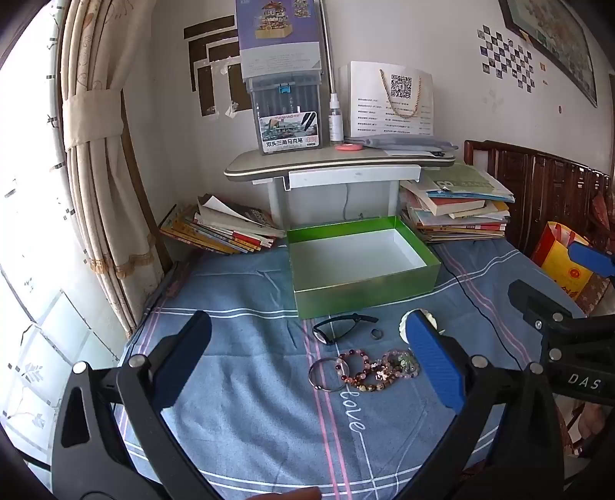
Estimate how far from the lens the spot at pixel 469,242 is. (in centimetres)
Approximately 52.7 cm.
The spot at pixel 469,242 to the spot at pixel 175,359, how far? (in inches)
26.2 in
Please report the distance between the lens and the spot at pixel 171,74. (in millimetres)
That's 454 mm.
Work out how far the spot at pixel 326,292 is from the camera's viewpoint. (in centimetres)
Looks like 37.9 cm.
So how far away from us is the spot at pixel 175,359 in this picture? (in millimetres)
Depth: 72 mm.
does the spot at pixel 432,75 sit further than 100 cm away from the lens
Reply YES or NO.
NO
